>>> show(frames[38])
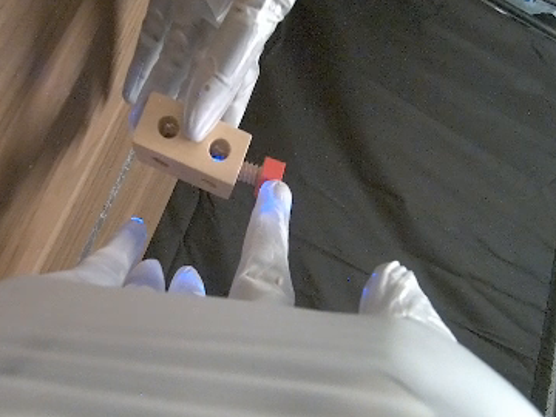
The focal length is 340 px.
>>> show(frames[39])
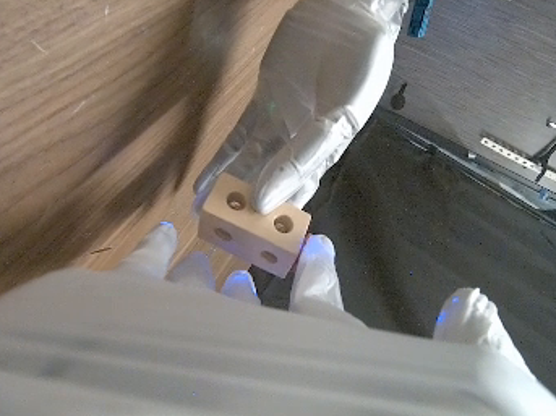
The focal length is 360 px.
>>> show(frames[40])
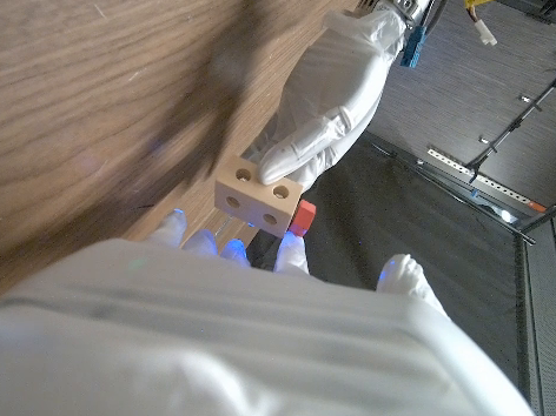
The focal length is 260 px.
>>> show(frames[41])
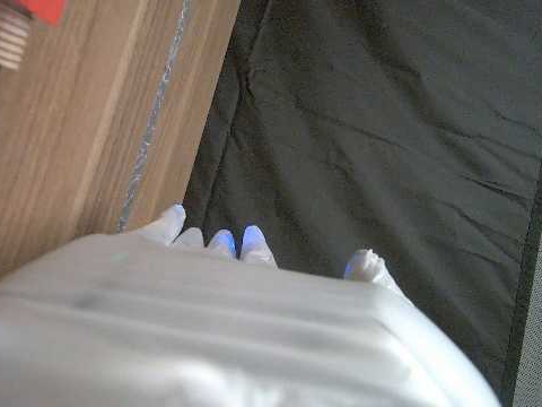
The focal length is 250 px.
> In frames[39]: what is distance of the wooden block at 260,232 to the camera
23.0 cm
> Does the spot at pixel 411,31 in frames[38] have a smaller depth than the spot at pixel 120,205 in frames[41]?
nope
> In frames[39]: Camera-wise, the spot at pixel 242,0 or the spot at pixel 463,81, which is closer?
the spot at pixel 242,0
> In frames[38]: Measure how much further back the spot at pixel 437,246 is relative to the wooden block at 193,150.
57.3 cm
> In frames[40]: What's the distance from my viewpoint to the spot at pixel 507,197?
206.2 cm
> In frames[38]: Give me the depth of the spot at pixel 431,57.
90.6 cm
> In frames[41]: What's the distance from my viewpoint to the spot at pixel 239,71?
55.2 cm
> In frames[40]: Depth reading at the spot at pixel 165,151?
22.5 cm
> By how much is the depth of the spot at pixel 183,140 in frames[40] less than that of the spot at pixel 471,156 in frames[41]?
40.9 cm
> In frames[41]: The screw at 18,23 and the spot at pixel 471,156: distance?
79.3 cm
